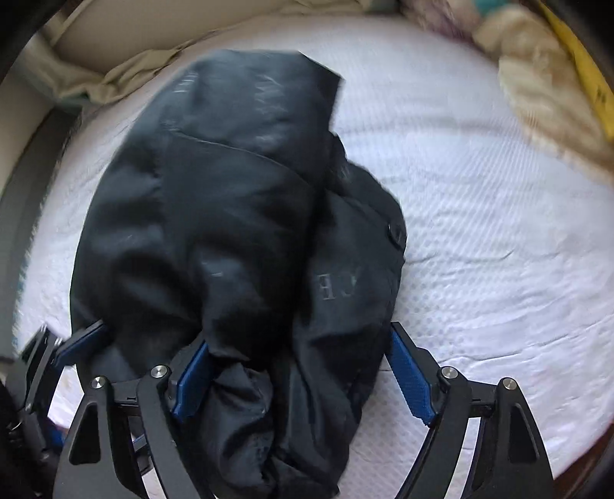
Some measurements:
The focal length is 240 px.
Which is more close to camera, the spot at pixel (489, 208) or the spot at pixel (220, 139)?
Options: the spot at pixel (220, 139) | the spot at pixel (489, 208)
the spot at pixel (220, 139)
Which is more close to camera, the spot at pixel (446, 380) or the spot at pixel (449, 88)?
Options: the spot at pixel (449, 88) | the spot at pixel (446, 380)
the spot at pixel (446, 380)
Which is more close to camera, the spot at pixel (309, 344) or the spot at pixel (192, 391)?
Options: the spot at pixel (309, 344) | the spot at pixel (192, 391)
the spot at pixel (192, 391)
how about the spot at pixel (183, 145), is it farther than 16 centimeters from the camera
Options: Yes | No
No
